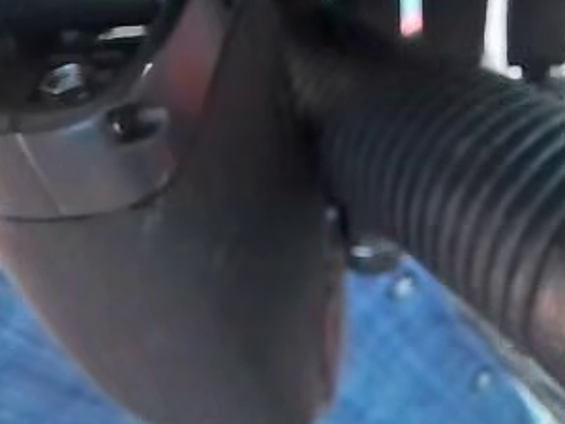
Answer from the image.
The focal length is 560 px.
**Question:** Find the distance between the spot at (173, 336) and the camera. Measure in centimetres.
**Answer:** The distance from the camera to the spot at (173, 336) is 9.7 cm.

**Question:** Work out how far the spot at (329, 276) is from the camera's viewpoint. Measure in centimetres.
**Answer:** From the viewpoint of this photo, the spot at (329, 276) is 10.7 cm away.

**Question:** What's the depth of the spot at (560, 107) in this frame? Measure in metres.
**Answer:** The camera sees the spot at (560, 107) at a depth of 0.074 m.

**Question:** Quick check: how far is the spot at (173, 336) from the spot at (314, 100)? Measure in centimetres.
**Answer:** A straight line from the spot at (173, 336) to the spot at (314, 100) would be 4.4 cm long.

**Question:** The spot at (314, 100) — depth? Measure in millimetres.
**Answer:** The range from the camera to the spot at (314, 100) is 95 mm.

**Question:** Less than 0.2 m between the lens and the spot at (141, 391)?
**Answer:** Yes

